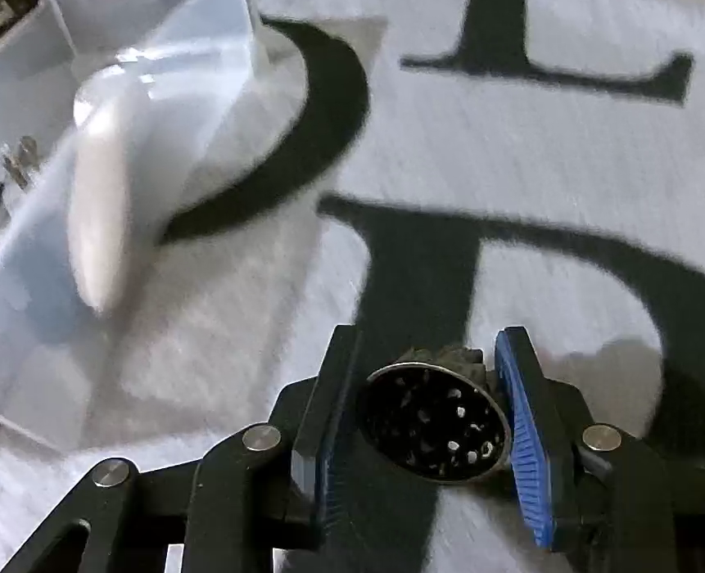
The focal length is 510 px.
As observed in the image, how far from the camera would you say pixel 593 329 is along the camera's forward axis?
16.1 centimetres

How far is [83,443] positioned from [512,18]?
0.330 meters

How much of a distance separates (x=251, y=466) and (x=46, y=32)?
34.2 centimetres

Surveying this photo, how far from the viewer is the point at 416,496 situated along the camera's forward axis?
14.3cm

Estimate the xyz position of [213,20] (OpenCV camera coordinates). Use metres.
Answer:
(-0.090, -0.158, 0.270)

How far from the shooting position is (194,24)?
0.904 ft

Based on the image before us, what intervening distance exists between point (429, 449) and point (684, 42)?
290 millimetres

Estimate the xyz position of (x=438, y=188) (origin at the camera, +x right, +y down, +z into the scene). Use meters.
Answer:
(0.036, -0.042, 0.211)

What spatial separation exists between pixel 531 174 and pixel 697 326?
0.319 ft

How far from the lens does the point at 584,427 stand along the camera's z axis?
0.082 metres

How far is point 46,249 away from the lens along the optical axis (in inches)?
5.94

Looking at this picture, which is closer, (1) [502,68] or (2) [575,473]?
(2) [575,473]

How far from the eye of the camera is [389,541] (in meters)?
0.136

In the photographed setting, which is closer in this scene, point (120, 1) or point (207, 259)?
point (207, 259)

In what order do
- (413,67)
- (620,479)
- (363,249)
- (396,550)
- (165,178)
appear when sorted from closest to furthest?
(620,479)
(396,550)
(363,249)
(165,178)
(413,67)

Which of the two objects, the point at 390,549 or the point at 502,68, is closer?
the point at 390,549

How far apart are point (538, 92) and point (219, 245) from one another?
177mm

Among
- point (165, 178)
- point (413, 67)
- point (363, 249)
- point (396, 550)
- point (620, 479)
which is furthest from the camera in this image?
point (413, 67)

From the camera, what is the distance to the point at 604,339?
158 mm

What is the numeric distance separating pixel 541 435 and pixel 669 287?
12.2 centimetres

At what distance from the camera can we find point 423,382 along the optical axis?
0.365 ft

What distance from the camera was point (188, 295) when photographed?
0.200 meters

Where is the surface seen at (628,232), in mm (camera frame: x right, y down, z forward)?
(110, -20, 180)
